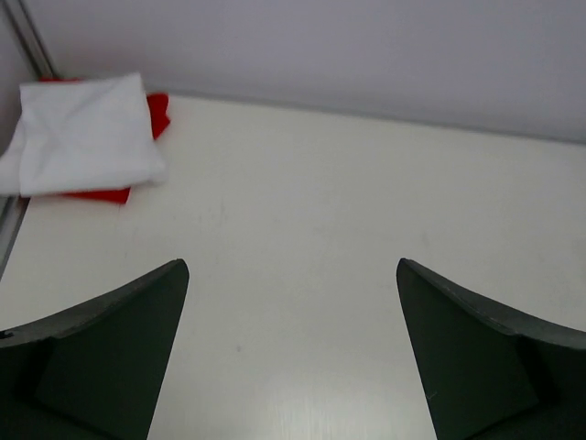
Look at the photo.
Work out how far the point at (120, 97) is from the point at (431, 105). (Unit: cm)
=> 57.4 cm
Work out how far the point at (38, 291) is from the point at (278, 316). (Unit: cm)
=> 29.9 cm
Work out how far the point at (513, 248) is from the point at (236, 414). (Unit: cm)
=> 51.0 cm
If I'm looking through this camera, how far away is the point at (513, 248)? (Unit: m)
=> 0.604 m
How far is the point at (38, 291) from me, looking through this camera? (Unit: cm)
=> 43.7 cm
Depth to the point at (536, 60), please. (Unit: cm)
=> 64.0 cm
